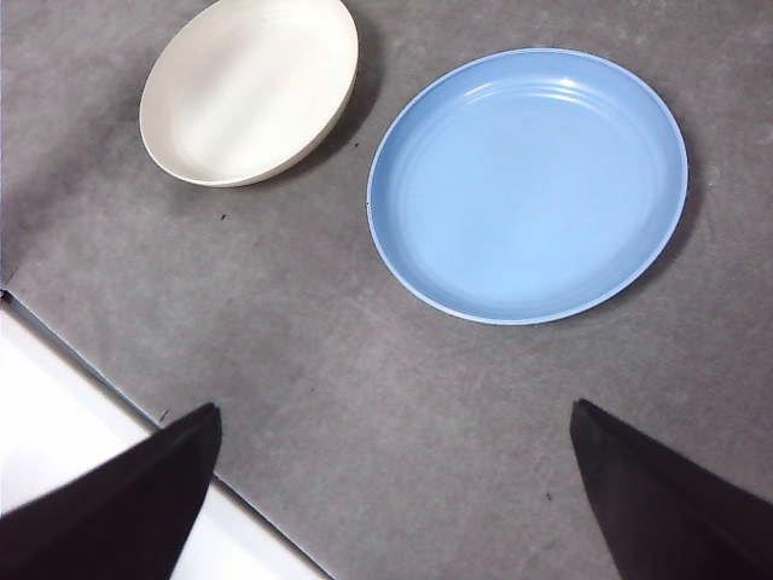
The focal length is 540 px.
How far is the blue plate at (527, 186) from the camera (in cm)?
33.6
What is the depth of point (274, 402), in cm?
37.2
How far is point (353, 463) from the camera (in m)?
0.34
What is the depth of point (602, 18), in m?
0.40
